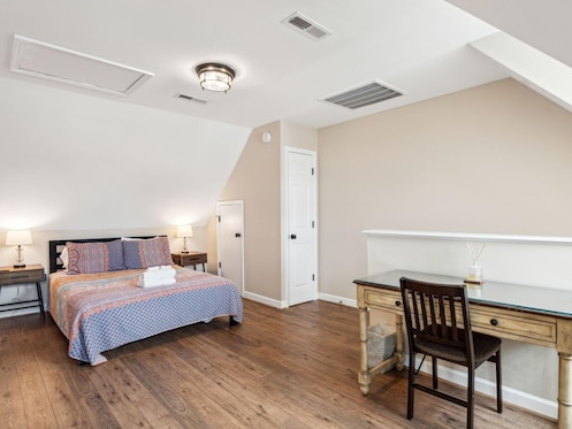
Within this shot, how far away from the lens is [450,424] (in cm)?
212

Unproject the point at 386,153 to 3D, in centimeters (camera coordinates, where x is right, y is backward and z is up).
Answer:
(125, -425, 76)

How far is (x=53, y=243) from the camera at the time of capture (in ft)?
15.5

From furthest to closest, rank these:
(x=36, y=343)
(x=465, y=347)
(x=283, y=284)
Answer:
(x=283, y=284) > (x=36, y=343) > (x=465, y=347)

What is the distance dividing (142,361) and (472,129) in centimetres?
389

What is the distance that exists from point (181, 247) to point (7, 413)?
373 centimetres

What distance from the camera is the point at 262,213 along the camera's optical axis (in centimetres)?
492

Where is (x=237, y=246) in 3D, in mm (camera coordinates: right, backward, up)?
(-764, -5442, -509)

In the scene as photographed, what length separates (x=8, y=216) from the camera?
171 inches

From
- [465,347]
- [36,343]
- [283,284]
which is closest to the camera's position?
[465,347]

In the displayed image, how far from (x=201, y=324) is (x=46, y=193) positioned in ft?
8.44

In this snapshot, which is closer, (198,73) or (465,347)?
(465,347)

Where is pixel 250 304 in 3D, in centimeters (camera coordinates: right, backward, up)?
(-51, -493, -129)

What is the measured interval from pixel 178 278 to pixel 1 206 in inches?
93.2

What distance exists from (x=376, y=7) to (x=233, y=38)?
1.01 m

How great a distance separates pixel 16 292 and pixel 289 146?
13.2ft

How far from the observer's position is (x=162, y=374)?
2.84 meters

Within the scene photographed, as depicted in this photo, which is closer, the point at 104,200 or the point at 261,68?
the point at 261,68

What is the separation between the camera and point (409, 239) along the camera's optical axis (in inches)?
109

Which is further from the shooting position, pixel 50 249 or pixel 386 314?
pixel 50 249

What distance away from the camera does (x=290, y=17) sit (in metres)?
2.20

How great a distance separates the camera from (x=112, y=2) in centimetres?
204

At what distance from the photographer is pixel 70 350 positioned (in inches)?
116
